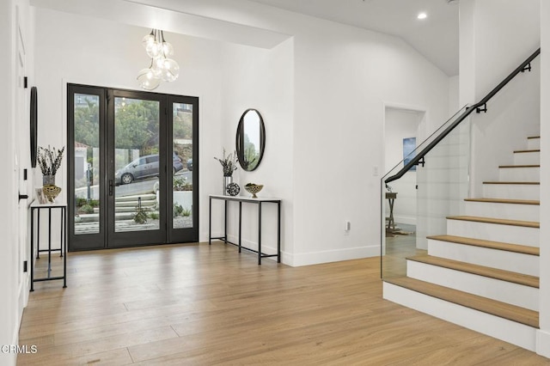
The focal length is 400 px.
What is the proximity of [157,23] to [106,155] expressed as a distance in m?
2.42

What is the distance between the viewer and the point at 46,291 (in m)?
3.75

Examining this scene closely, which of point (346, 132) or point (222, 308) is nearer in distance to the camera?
point (222, 308)

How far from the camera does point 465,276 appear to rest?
3.13 metres

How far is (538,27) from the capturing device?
442 cm

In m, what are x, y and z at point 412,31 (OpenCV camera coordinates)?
(1.93, -2.13, 5.62)

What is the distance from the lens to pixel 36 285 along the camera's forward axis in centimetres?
397

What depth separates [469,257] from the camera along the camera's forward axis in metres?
3.37

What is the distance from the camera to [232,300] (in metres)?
3.52

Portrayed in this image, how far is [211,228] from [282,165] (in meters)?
2.25

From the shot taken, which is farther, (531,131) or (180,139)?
(180,139)

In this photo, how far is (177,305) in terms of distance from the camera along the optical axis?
3.37 meters

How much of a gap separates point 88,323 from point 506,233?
11.1 feet

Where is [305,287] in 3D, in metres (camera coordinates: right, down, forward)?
(0.30, 1.03, 3.95)

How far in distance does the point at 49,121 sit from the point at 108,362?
445 centimetres

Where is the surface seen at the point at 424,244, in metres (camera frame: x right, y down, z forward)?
(1.37, 0.56, 3.66)

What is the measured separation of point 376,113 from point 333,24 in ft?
4.42

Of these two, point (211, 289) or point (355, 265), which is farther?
point (355, 265)

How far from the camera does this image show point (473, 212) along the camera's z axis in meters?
3.88

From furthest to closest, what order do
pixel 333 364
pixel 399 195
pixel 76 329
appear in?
1. pixel 399 195
2. pixel 76 329
3. pixel 333 364

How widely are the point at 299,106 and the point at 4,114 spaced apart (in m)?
3.43

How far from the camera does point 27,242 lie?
3.73m

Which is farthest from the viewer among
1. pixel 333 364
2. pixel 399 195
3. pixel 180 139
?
pixel 180 139
